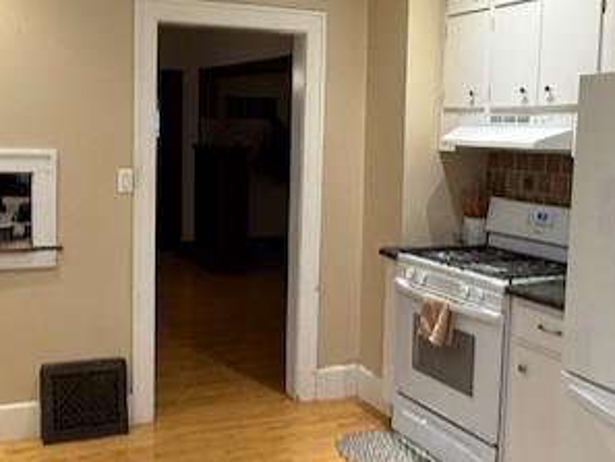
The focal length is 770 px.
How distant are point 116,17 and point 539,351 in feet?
7.85

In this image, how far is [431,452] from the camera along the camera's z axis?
11.9 feet

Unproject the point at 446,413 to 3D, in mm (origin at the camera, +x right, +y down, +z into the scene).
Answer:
(616, 811, 3511)

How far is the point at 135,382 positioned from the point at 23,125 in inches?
54.2

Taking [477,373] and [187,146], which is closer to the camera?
[477,373]

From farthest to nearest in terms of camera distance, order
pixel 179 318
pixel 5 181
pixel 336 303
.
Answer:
pixel 179 318 → pixel 336 303 → pixel 5 181

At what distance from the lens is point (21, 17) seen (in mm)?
3419

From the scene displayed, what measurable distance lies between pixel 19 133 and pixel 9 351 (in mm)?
1023

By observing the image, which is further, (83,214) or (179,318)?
(179,318)

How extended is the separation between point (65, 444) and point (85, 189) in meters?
1.21

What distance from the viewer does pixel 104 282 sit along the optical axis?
376 centimetres

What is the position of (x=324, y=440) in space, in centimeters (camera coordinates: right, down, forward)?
(8, 102, 383)

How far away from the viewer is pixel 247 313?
20.8ft

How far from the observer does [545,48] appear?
10.6 ft

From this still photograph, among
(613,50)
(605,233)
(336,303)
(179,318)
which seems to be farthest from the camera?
(179,318)

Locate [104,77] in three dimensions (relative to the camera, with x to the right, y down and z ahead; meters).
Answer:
(-0.97, -0.73, 3.61)

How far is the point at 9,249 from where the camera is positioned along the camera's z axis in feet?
11.6

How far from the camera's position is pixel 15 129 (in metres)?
3.48

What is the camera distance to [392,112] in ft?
13.0

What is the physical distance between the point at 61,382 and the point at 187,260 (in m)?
5.17

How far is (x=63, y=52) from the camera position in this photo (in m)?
3.52

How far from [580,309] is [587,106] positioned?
26.1 inches
